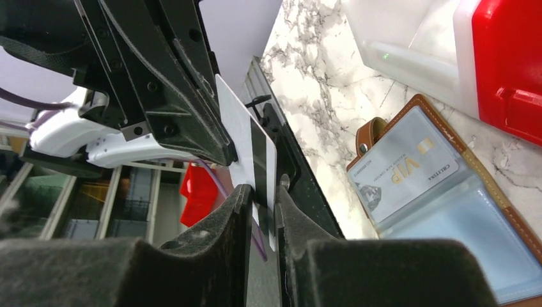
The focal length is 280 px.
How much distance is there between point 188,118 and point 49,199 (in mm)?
2644

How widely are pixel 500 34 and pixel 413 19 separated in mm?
137

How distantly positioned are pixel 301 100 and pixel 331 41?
0.09m

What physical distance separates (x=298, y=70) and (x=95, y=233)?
2.30 metres

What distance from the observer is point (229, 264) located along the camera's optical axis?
2.90 inches

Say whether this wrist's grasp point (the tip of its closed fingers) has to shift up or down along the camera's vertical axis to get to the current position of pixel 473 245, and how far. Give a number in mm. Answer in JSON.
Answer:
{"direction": "down", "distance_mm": 37}

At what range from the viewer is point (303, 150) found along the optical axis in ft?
1.29

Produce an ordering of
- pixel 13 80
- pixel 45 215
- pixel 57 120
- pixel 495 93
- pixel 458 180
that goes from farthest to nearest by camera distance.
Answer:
pixel 45 215 → pixel 13 80 → pixel 57 120 → pixel 458 180 → pixel 495 93

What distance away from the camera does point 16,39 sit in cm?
19.7

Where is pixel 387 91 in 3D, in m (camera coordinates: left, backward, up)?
(-0.110, -0.264, 0.061)

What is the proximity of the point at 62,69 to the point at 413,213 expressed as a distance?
304 millimetres

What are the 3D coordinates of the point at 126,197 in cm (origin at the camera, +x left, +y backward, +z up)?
(128.0, -241.9, -37.5)

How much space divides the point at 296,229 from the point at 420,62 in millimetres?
159

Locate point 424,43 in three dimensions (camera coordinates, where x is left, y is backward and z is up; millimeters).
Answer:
(-128, -233, 95)

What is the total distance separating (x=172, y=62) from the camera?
0.502 ft

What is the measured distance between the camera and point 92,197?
2313 millimetres

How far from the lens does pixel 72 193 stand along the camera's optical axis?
226.6 cm

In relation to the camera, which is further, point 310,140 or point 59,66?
point 310,140

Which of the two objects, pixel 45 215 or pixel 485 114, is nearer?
pixel 485 114

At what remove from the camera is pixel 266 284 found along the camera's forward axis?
428 millimetres

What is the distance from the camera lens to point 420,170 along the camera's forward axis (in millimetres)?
207

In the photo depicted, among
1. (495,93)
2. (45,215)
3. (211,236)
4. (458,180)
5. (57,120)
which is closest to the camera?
(211,236)

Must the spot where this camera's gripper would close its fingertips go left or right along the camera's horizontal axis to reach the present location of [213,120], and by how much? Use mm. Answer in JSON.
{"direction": "left", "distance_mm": 25}

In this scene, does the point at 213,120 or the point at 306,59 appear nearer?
the point at 213,120

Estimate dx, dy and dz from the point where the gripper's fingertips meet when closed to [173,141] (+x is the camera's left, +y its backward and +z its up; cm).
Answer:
(6.1, -3.6, 2.8)

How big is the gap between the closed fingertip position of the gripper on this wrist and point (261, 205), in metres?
0.01

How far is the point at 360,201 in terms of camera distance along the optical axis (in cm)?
26.0
